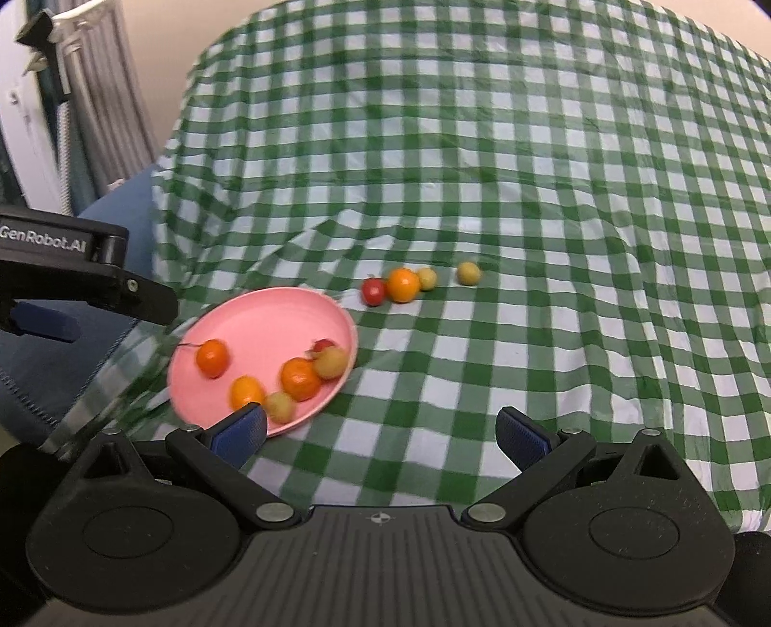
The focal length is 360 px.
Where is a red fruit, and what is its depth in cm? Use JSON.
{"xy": [372, 291], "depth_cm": 41.3}
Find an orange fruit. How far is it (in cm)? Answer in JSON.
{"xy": [403, 284], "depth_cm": 40.6}
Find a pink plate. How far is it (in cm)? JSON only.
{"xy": [269, 319], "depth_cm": 39.8}
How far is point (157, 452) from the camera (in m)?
0.08
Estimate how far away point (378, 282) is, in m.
0.42
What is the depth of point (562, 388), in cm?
29.8
